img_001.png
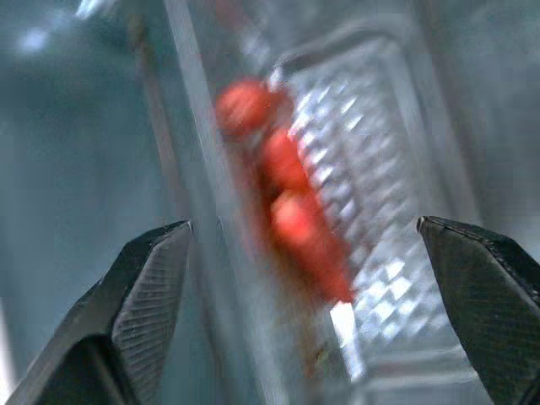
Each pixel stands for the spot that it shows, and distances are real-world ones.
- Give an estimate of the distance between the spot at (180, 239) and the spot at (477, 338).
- Around 74 millimetres
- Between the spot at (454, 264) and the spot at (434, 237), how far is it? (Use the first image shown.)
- Around 12 millimetres
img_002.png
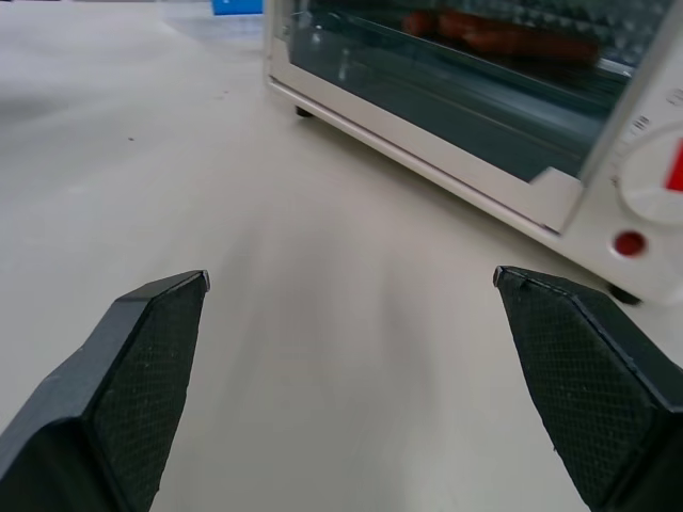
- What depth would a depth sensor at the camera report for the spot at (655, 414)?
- Around 57 millimetres
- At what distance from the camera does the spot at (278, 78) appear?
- Around 327 millimetres
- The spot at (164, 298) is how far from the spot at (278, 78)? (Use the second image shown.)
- Around 288 millimetres
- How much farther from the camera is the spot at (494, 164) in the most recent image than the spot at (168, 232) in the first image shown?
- 142 millimetres
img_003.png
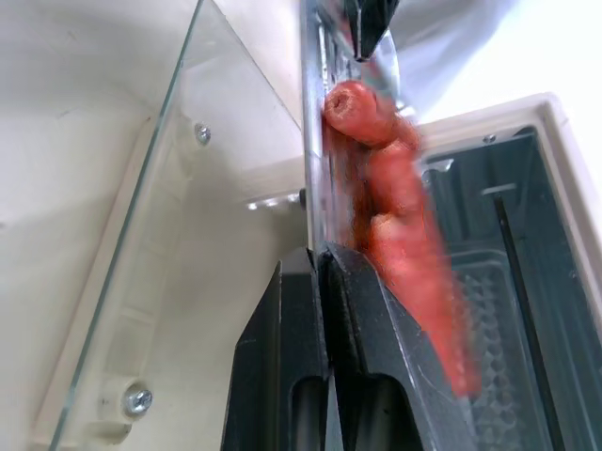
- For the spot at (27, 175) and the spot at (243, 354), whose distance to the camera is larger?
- The spot at (27, 175)
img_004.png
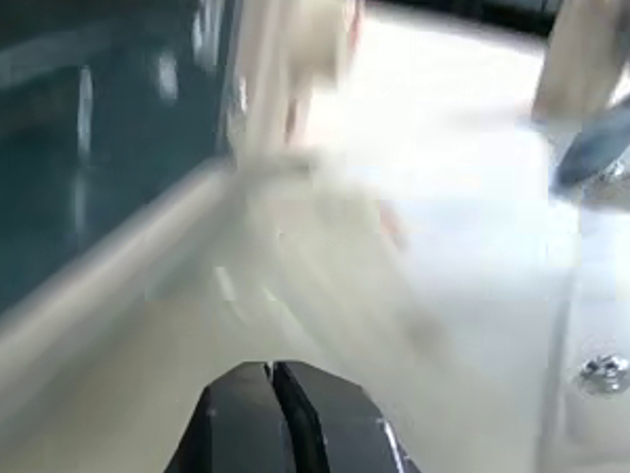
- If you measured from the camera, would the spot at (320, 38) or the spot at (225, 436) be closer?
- The spot at (225, 436)
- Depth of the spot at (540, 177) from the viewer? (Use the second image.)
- Around 210 millimetres
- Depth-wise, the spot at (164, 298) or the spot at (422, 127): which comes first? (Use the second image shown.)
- The spot at (164, 298)
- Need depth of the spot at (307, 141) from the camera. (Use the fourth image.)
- Around 453 millimetres
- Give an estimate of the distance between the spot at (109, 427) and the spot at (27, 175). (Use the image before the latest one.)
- Around 96 millimetres
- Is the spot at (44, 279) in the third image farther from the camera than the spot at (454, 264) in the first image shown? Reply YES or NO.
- YES
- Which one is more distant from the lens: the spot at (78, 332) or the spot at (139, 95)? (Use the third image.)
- The spot at (139, 95)
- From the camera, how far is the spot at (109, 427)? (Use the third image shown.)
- Around 134 millimetres
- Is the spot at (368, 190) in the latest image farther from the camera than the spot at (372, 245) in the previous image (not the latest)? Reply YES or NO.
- YES
